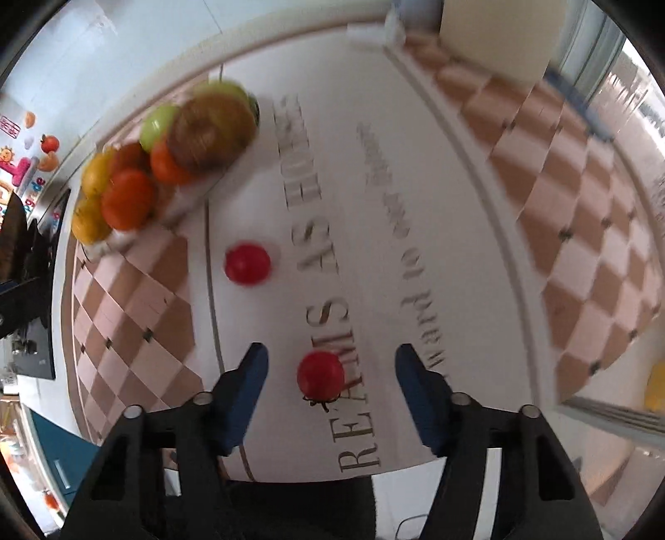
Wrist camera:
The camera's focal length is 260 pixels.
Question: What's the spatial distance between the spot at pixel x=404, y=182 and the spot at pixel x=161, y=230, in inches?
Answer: about 9.1 inches

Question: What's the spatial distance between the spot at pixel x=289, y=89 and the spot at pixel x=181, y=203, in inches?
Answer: about 6.8 inches

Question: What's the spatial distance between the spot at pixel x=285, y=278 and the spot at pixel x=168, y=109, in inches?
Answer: about 8.6 inches

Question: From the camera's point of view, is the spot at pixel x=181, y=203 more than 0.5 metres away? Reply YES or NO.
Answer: NO

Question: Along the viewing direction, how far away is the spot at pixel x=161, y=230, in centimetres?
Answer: about 21.5 centimetres

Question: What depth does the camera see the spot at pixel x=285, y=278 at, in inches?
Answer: about 7.2 inches

